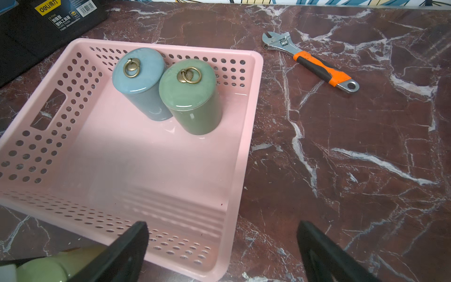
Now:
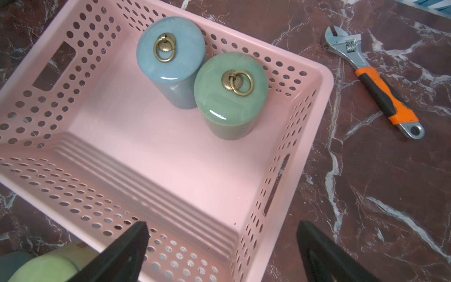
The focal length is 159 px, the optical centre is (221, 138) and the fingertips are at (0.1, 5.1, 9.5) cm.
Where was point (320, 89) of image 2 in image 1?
[254, 67]
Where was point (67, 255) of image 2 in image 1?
[58, 260]
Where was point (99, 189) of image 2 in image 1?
[96, 207]
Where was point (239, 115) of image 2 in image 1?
[196, 99]
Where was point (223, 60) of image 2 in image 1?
[177, 65]
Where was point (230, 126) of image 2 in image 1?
[191, 109]
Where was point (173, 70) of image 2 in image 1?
[141, 82]
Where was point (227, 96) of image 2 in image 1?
[184, 88]
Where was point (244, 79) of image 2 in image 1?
[194, 72]
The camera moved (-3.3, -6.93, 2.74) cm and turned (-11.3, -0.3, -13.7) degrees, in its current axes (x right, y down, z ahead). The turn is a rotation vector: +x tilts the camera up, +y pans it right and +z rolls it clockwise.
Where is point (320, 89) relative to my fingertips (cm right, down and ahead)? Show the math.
Same point in image 1: (254, 67)
Lens distortion: small
Without the rotation = (254, 67) rotated by (11.3, 0.3, 13.7) degrees = (280, 37)
Disparity in y = 37 − 89 = -52 px
Pixels from centre = 37 − 138 = -101 px
Depth = (focal length × move down − pixels from centre × move ahead) / disparity = (159 × (-6.93) − (-101) × 2.74) / (-52) = (-1101.87 − (-276.74)) / (-52) = -825.13 / (-52) = 15.9 cm
Right of the camera ≈ 9.9 cm
Down from the camera ≈ -4.6 cm
Offset = (right, down, depth) − fingertips = (9.9, -4.6, 15.9) − (0.1, 5.1, 9.5) = (9.8, -9.7, 6.4) cm
Would closing now pinch that exact spot? no
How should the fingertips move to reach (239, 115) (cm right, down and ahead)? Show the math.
Same point in image 1: (196, 99)
Lens distortion: small
Without the rotation = (196, 99) rotated by (11.3, 0.3, 13.7) degrees = (210, 59)
Disparity in y = 59 − 115 = -56 px
Pixels from centre = 59 − 138 = -79 px
Depth = (focal length × move down − pixels from centre × move ahead) / disparity = (159 × (-6.93) − (-79) × 2.74) / (-56) = (-1101.87 − (-216.46)) / (-56) = -885.41 / (-56) = 15.8 cm
Right of the camera = (x − centre x) × depth / focal length = (239 − 221) × 15.8 / 159 = 1.8 cm
Down from the camera = (y − centre y) × depth / focal length = (115 − 138) × 15.8 / 159 = -2.3 cm
Offset = (right, down, depth) − fingertips = (1.8, -2.3, 15.8) − (0.1, 5.1, 9.5) = (1.7, -7.4, 6.3) cm
Would closing now pinch that exact spot? no
